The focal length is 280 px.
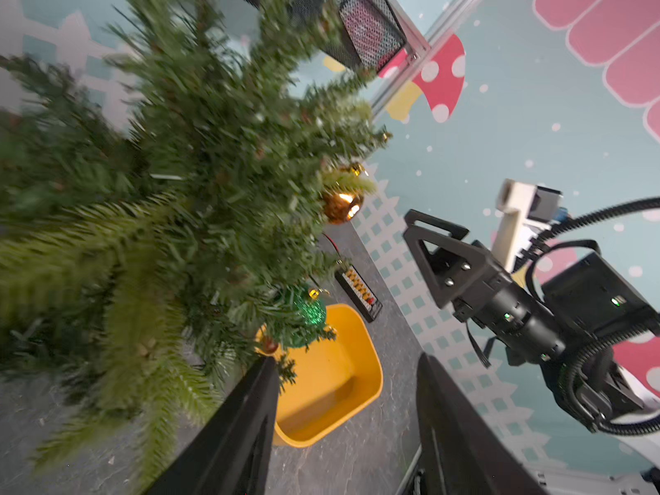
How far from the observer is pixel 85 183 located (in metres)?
0.142

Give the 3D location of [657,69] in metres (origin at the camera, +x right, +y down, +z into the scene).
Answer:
(0.599, -0.306, 0.469)

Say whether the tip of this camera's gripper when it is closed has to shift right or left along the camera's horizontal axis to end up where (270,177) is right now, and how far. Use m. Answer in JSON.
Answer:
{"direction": "left", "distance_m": 0.033}

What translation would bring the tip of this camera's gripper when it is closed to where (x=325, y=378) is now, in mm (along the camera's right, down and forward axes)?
(-12, 174, 412)

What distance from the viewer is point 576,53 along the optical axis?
534 mm

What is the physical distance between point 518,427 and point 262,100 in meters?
0.890

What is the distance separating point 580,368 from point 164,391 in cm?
37.0

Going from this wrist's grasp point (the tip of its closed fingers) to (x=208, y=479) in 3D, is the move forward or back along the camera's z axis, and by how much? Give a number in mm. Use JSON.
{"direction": "back", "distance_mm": 33}

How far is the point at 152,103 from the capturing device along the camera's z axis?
0.450ft

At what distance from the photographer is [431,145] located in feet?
2.414

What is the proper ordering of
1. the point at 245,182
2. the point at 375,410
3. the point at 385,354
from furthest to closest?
the point at 385,354
the point at 375,410
the point at 245,182

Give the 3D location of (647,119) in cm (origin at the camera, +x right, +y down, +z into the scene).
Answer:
(59.5, -22.4, 48.4)

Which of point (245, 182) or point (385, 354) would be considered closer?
point (245, 182)

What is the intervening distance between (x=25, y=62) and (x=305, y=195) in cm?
18.8

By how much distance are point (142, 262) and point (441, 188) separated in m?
0.733

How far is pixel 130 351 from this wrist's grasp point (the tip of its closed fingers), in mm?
87

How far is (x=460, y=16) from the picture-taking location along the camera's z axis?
0.643m

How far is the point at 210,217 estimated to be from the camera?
16.0 cm

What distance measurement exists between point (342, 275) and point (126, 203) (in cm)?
55.1

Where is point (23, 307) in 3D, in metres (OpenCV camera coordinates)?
(-0.098, 0.018, 0.094)

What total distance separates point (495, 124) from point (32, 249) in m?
0.783

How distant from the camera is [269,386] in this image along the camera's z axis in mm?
94

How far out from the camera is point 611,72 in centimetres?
50.6

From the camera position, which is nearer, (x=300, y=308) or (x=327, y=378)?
(x=300, y=308)

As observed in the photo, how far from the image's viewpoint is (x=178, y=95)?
0.447 feet

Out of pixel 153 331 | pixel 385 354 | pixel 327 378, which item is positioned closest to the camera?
pixel 153 331
